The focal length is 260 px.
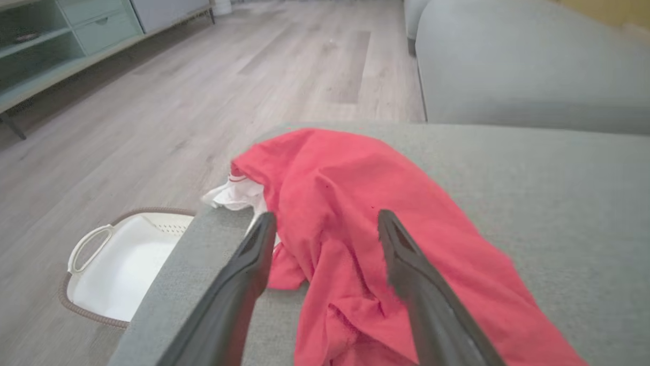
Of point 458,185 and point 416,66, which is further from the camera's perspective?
point 416,66

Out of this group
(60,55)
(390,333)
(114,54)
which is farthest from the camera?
(114,54)

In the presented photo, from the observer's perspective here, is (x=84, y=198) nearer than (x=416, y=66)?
Yes

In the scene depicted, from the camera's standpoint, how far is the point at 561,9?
0.918 m

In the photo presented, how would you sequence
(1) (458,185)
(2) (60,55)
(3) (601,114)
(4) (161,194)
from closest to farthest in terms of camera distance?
(1) (458,185) < (3) (601,114) < (4) (161,194) < (2) (60,55)

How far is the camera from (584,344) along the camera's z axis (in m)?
0.153

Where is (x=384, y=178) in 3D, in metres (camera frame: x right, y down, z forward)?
(0.048, -0.003, 0.213)

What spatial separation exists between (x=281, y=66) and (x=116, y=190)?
1114 millimetres

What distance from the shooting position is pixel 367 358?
0.154 meters

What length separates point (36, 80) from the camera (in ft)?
3.978

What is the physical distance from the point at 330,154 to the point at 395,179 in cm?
5.7

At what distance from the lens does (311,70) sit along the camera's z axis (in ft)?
5.013

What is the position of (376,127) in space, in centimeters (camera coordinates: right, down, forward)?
(7.4, -7.9, 37.8)

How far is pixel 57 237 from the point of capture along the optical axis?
723mm

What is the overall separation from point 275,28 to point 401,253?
2.603m

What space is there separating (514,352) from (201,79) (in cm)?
175.7

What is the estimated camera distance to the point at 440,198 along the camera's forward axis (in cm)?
21.8

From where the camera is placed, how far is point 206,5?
7.691 ft

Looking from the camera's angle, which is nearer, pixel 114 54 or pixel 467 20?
pixel 467 20

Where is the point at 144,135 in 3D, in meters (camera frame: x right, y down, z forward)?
(-0.761, -0.199, 1.101)

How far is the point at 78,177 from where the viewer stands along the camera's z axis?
0.924 metres

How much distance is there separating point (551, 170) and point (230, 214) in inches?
13.64

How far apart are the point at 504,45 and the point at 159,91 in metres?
1.564
